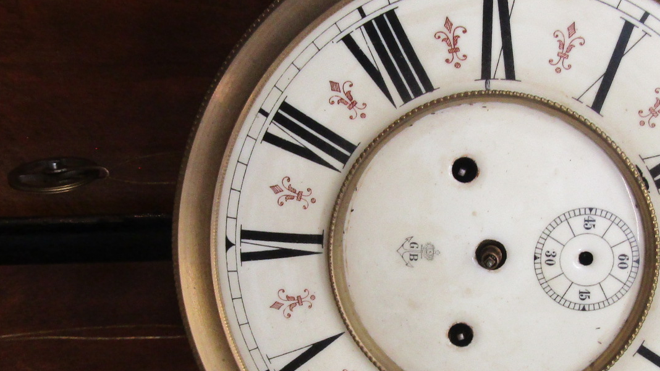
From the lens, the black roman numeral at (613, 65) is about 0.29 meters away.
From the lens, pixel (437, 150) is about 0.30 meters away.
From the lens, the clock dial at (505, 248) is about 0.30 meters away.
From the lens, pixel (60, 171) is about 0.35 meters away.
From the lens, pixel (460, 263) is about 0.30 meters away.
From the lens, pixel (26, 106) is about 0.37 meters away.
